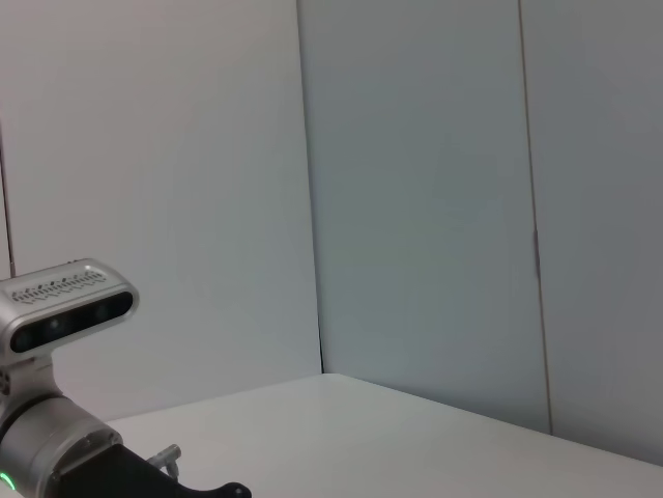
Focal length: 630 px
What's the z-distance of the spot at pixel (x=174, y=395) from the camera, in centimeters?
83.0 cm

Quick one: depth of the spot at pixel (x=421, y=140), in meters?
0.766 m

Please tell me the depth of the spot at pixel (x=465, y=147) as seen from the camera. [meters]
0.712 m

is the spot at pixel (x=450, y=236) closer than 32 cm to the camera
no

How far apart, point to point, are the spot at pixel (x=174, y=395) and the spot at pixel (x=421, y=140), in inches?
18.0 in

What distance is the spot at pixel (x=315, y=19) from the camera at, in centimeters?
91.3 cm

